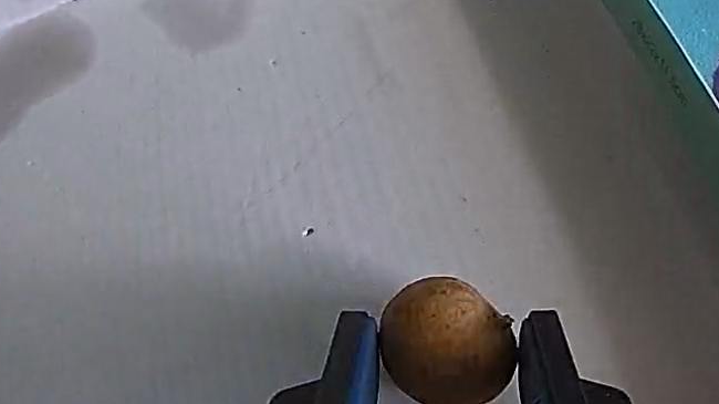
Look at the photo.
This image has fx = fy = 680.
width of the brown fruit seen at x=446, y=343 ... 2.7 cm
the white tray depth ... 16.8 cm
the brown fruit seen at x=446, y=343 camera distance ... 11.8 cm
